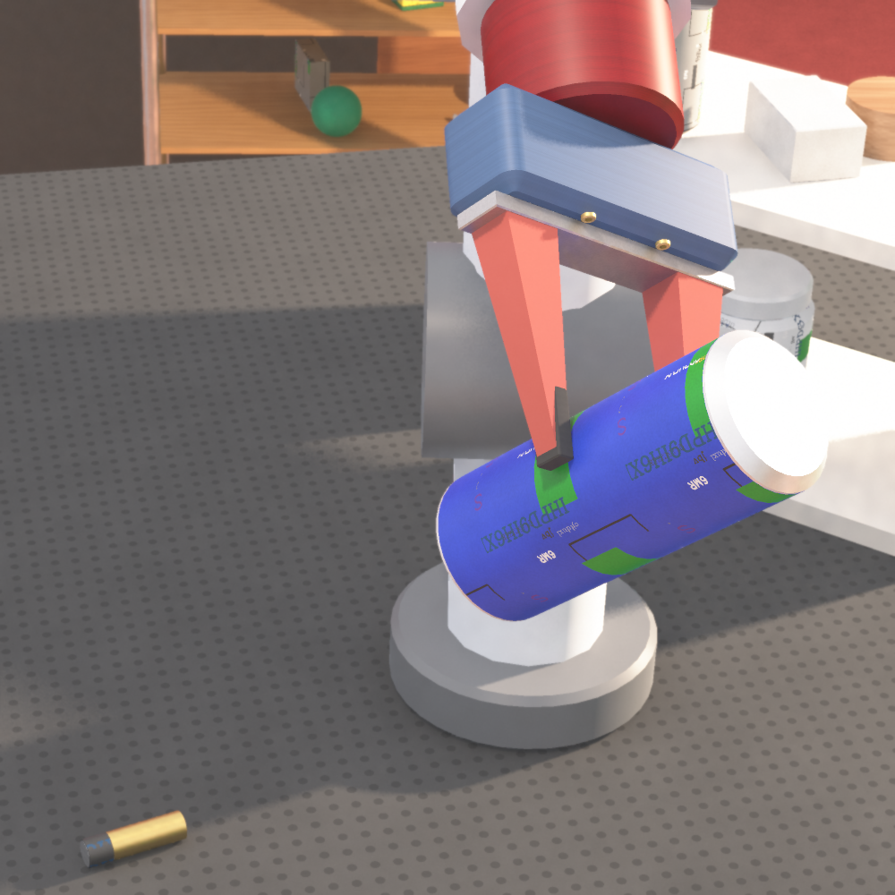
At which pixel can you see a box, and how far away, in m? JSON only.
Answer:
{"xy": [805, 129], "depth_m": 1.370}

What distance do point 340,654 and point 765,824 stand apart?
253 millimetres

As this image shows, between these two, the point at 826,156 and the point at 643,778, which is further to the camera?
the point at 826,156

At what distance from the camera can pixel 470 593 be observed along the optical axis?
79.8 cm

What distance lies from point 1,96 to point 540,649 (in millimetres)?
2522

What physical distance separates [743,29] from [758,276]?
3109 mm

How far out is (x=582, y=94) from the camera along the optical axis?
2.621 ft

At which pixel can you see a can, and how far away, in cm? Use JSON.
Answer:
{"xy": [636, 478], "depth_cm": 73.7}

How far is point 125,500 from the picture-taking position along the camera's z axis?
143.2 cm

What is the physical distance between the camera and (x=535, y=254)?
2.541 feet

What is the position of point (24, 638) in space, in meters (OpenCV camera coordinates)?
(-0.229, 0.104, 1.312)

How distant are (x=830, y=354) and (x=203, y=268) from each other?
0.44 m

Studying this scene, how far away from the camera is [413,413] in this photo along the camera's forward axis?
1.53 metres

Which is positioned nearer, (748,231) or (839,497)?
(839,497)

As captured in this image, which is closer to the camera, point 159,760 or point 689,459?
point 689,459

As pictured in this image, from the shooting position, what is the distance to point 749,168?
1.40 meters

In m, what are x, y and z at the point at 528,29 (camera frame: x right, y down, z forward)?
(0.027, -0.140, 0.813)

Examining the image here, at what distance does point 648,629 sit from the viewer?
1.28 meters

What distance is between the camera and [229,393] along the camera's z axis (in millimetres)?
1543
